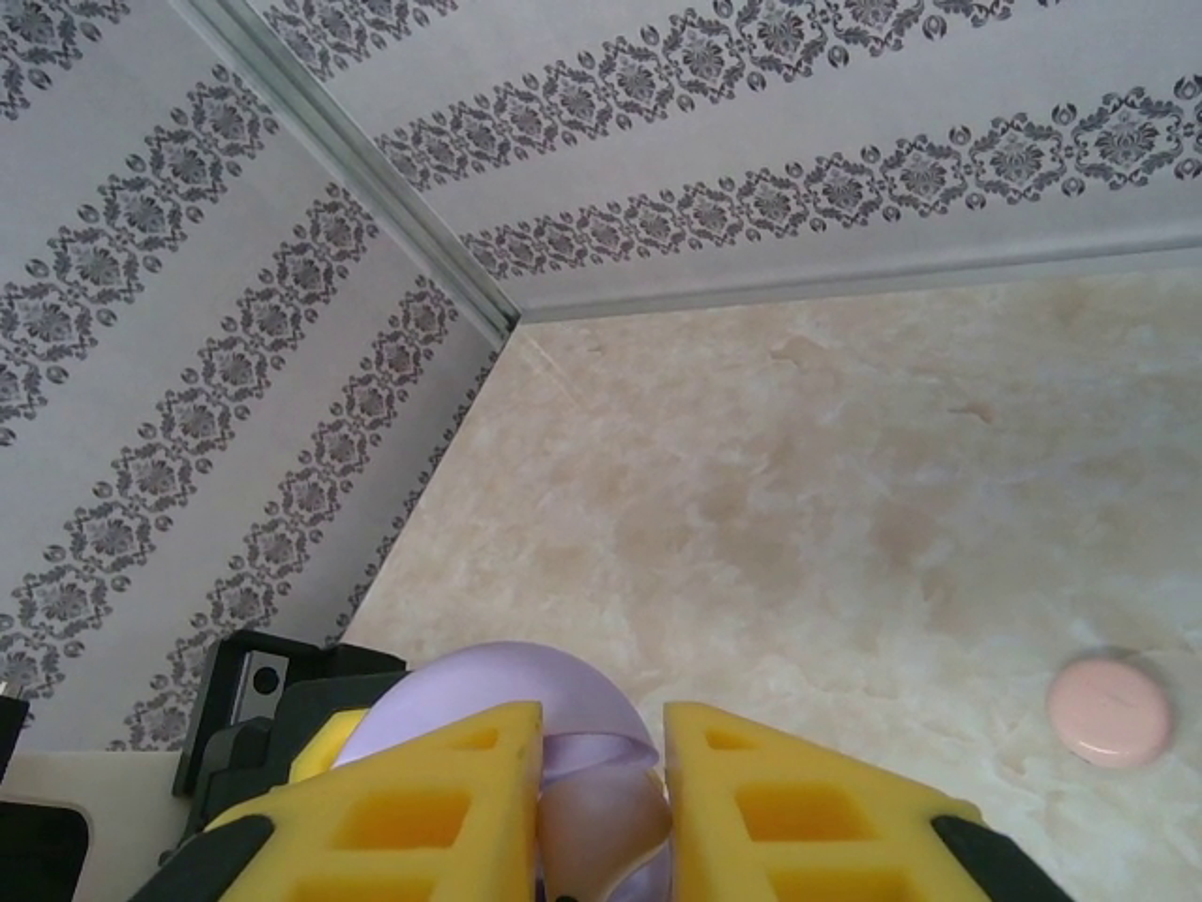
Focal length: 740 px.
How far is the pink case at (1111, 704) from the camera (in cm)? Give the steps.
Real size ≈ 5.1 cm
Endpoints: (1100, 766), (1121, 657)
Apparent size = √((1121 - 1100)² + (766 - 657)²) = 111 px
Depth = focal length × real size / apparent size = 740 × 5.1 / 111 = 34.0 cm
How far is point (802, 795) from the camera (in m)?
0.071
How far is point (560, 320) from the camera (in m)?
0.820
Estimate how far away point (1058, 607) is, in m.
0.390
